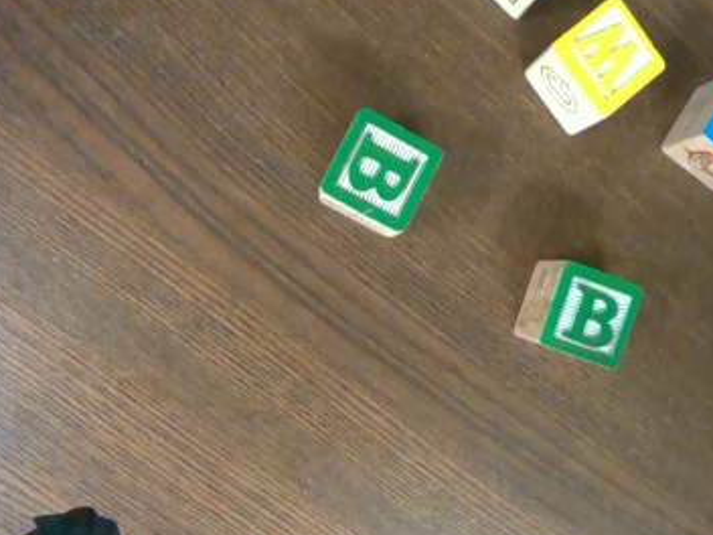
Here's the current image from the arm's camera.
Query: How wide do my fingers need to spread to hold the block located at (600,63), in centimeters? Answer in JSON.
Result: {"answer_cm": 3.9}
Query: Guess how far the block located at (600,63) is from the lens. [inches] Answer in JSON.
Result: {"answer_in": 8.5}
